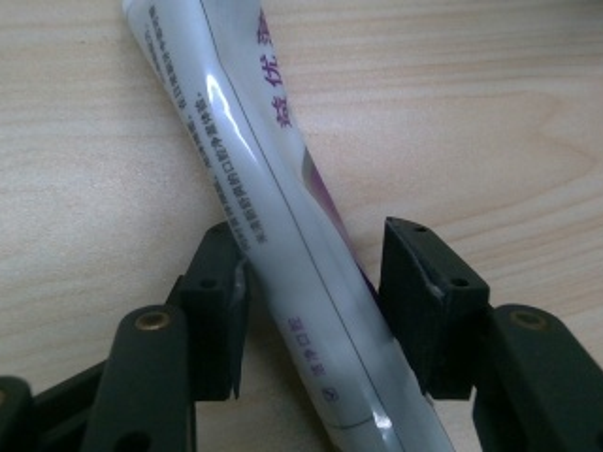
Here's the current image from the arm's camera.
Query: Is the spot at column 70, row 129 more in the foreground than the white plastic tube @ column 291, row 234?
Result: Nope.
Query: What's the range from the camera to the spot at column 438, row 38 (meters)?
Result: 0.130 m.
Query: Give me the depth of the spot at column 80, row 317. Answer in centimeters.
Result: 10.1 cm.
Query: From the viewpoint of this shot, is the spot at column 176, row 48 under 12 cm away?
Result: Yep.
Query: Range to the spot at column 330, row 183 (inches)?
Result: 4.7 in.
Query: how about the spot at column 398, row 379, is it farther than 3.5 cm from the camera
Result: Yep.
